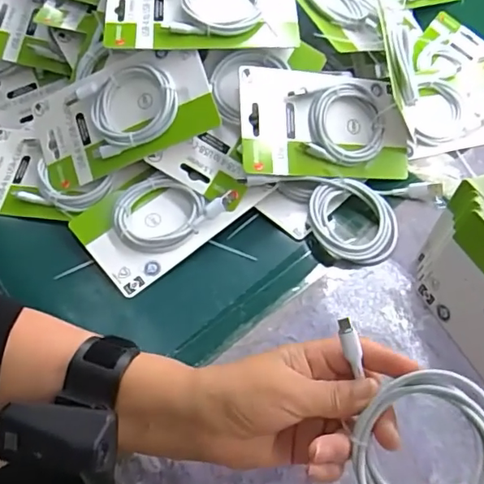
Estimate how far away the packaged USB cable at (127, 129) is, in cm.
49.6
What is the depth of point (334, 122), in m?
0.494
